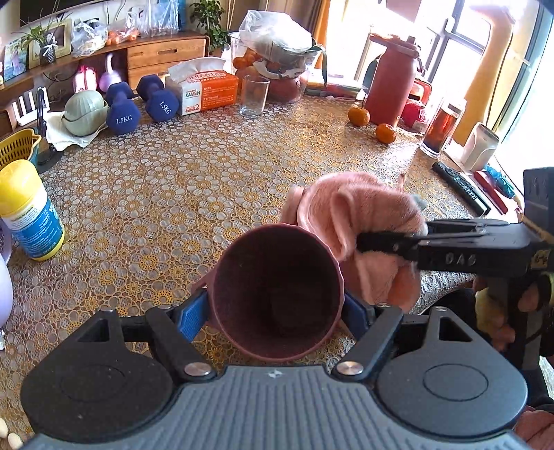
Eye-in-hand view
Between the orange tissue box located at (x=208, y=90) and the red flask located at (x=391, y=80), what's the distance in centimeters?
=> 43.2
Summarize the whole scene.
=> A black gripper in the foreground holds a mauve cup above a table with a brown patterned surface, while another black gripper on the right holds a pink cloth. Around the edges of the table are household items such as dumbbells, a tissue box, oranges, a red flask and a yellow-lidded container. Wooden drawers and a plant are in the background.
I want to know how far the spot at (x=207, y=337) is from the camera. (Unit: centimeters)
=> 21.2
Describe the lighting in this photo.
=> Bright daylight, strongest at upper right
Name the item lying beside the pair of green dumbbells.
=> The dumbbells are blue, not green; a tissue box is beside them.
